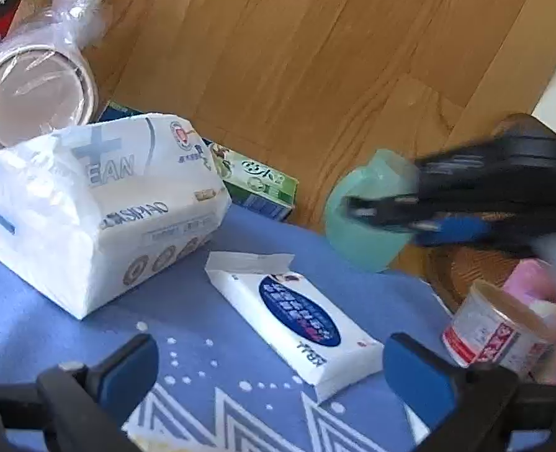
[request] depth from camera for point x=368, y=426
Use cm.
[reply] 22.3 centimeters
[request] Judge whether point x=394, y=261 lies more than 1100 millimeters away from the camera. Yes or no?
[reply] No
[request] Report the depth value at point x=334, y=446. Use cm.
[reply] 19.8 centimeters
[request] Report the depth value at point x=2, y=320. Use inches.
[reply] 6.6 inches
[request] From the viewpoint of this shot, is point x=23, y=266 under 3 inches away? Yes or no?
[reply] No
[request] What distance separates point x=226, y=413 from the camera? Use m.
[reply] 0.190 meters
